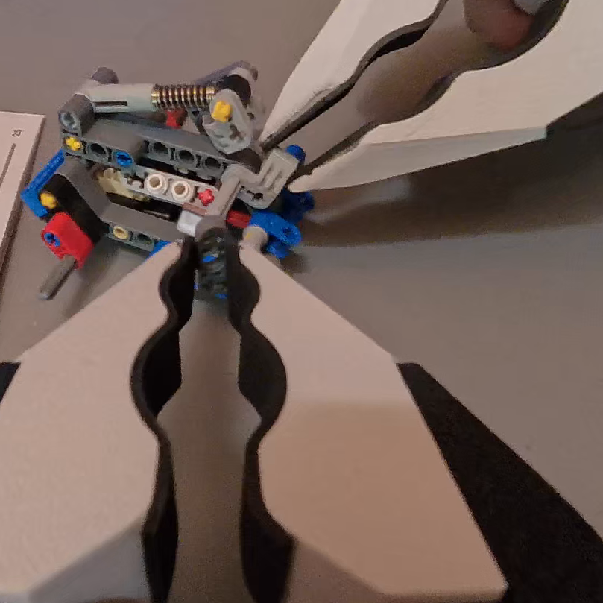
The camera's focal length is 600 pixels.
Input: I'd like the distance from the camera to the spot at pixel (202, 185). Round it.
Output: 16 centimetres.
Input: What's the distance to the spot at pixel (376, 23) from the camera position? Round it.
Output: 15 centimetres.
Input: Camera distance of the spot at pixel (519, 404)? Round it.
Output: 19 centimetres.
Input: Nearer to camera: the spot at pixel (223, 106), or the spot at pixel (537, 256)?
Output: The spot at pixel (223, 106).
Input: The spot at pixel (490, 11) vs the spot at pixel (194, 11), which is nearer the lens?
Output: The spot at pixel (490, 11).
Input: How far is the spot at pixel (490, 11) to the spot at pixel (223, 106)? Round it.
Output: 11 centimetres.
